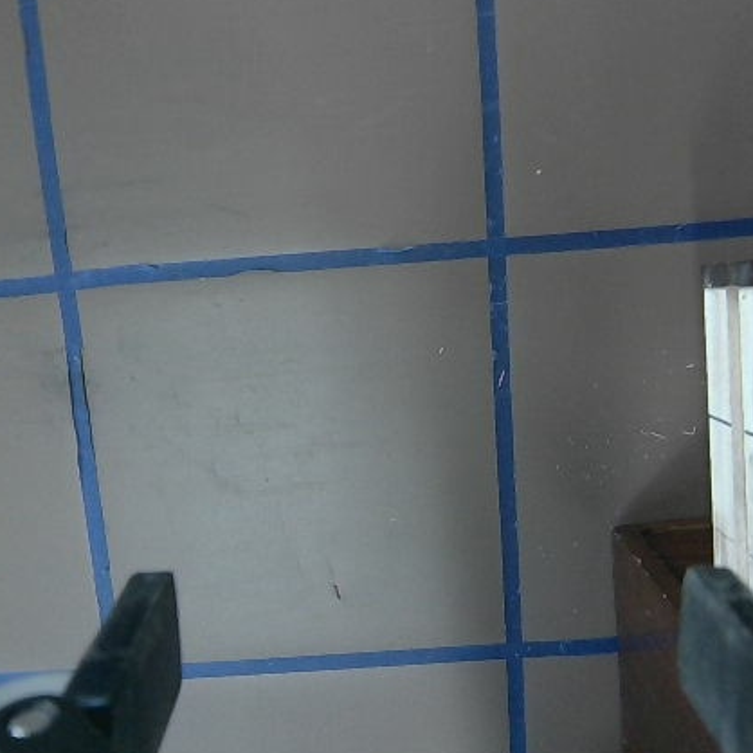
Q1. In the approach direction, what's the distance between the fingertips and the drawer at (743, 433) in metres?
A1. 0.166

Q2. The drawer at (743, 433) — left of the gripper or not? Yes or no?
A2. no

